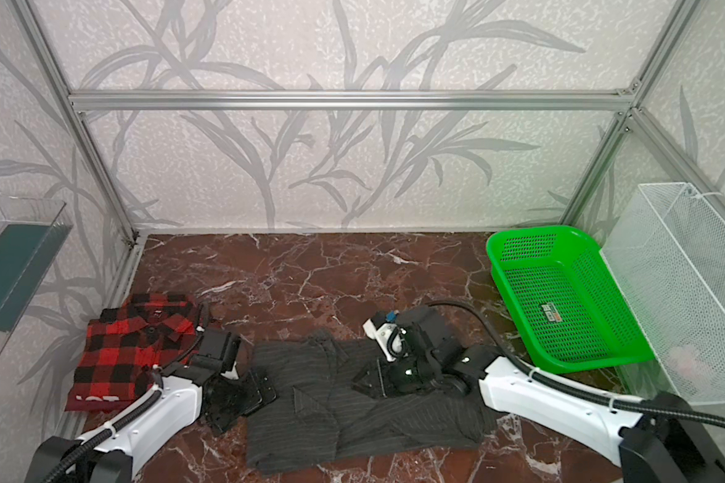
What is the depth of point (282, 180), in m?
1.171
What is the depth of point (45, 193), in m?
0.935
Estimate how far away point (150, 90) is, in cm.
97.0
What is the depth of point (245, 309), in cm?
109.5
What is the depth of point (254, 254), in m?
1.201
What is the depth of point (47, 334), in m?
0.939
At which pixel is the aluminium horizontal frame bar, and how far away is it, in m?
(140, 98), 0.958 m
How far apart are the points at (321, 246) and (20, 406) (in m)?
0.744
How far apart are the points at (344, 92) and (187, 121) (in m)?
0.361
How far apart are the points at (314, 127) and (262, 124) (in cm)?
11.9
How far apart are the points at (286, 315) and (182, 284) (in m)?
0.286
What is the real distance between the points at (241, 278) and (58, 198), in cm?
43.7
